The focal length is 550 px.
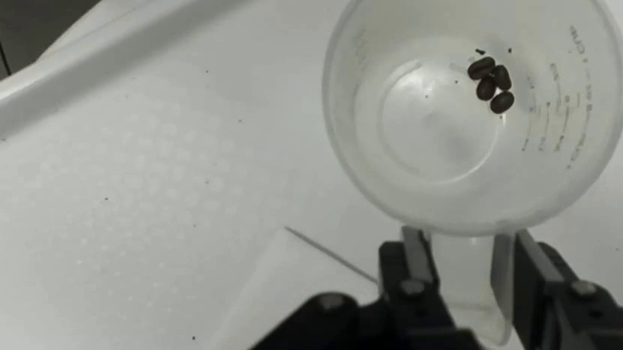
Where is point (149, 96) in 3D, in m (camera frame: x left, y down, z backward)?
(0.094, -0.046, -0.337)

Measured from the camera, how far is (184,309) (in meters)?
0.33

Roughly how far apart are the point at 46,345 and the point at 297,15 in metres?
0.24

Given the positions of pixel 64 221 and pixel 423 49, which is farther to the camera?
pixel 64 221

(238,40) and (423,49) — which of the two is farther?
(238,40)

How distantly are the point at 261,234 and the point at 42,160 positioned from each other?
0.14 meters

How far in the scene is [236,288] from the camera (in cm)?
32.3

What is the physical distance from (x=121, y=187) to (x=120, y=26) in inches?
3.63

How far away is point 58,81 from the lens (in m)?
0.33

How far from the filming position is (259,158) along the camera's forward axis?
0.33 m

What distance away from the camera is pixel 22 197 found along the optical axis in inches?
13.47

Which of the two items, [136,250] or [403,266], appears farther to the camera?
[136,250]

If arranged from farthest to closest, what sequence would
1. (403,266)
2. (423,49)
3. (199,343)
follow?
(199,343) > (423,49) > (403,266)

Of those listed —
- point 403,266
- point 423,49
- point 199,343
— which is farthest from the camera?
point 199,343

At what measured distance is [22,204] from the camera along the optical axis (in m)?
0.34

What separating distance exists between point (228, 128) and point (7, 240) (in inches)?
5.77

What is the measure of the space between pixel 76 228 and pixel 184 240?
65 millimetres

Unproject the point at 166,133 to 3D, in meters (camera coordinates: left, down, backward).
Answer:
(0.084, -0.024, -0.335)

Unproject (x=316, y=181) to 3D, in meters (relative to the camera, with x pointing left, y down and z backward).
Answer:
(-0.003, 0.004, -0.322)

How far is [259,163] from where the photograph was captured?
12.86 inches

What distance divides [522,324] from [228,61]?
0.787 feet

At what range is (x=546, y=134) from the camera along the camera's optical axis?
0.533 ft

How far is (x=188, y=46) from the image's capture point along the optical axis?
337 mm
